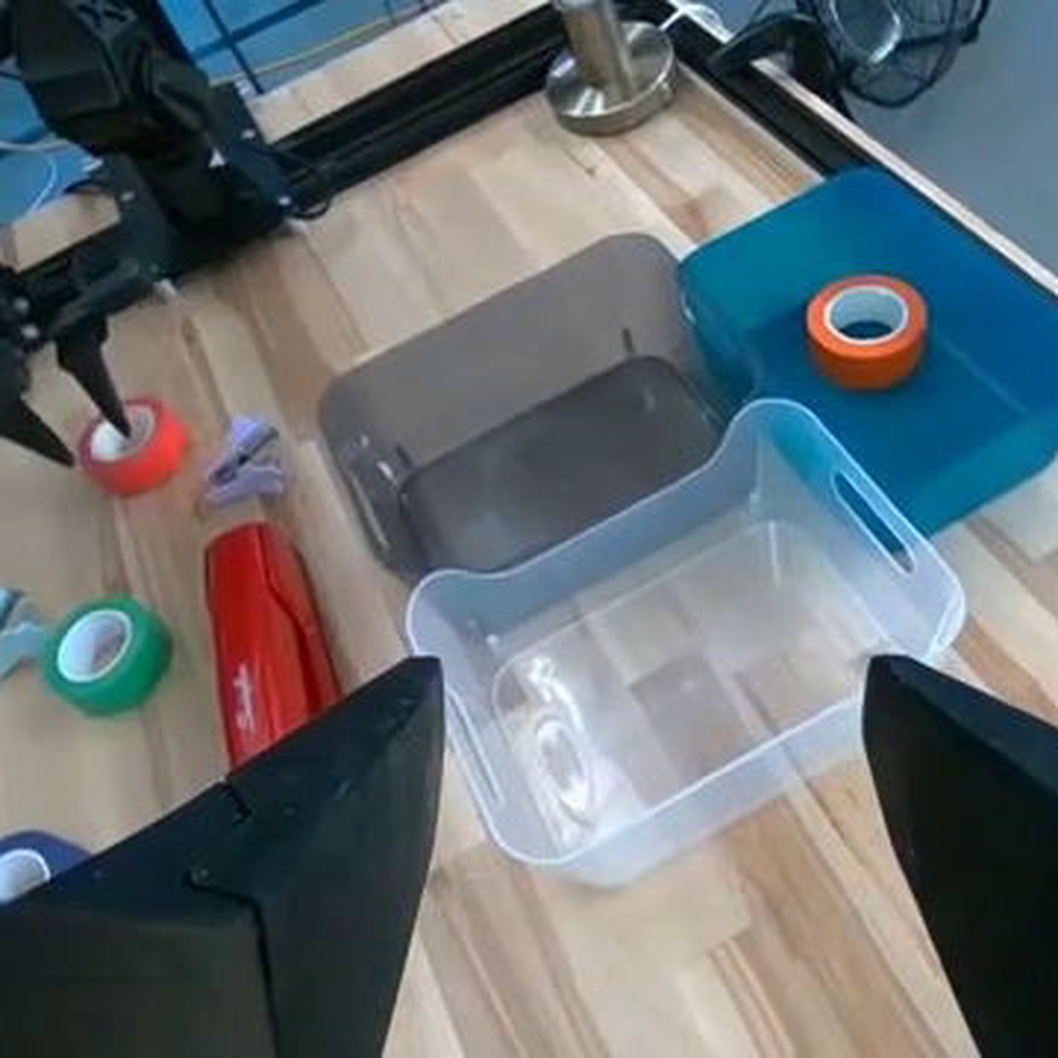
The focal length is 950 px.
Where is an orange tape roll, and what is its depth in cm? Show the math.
Pixel: (865, 304)
Edge pixels: (809, 332), (924, 332)
Size in pixels = 924 - 809 = 115 px
Physical size ≈ 5.8 cm
Depth = focal length * physical size / size in pixels = 950 * 5.8 / 115 = 47.9 cm
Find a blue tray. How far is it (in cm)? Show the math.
Pixel: (988, 365)
Edge pixels: (736, 232), (1044, 463)
Size in pixels = sqrt((1044 - 736)^2 + (463 - 232)^2) = 385 px
Physical size ≈ 19.7 cm
Depth = focal length * physical size / size in pixels = 950 * 19.7 / 385 = 48.6 cm
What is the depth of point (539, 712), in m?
0.454
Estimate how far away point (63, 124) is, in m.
0.599
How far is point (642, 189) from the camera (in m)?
0.643
